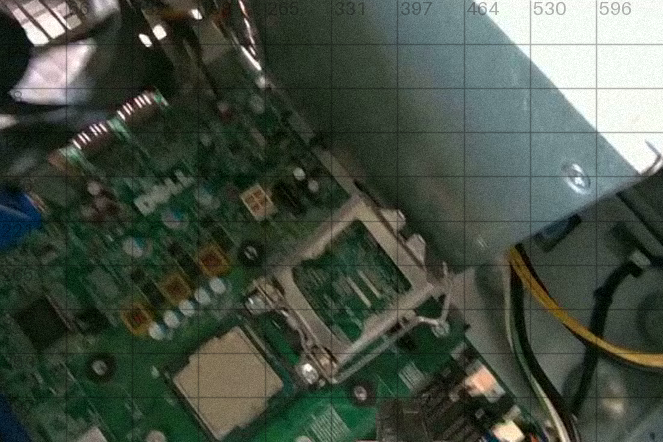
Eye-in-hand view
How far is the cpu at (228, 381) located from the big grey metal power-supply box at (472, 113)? The straight-line distance between the cpu at (228, 381) and the big grey metal power-supply box at (472, 113) is 14.3 cm.
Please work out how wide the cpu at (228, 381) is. A gripper closing on the cpu at (228, 381) needs an opening of about 3.2 cm.
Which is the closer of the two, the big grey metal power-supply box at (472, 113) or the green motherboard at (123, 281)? Comparing how far the big grey metal power-supply box at (472, 113) and the green motherboard at (123, 281) are from the camera, the nearer is the big grey metal power-supply box.
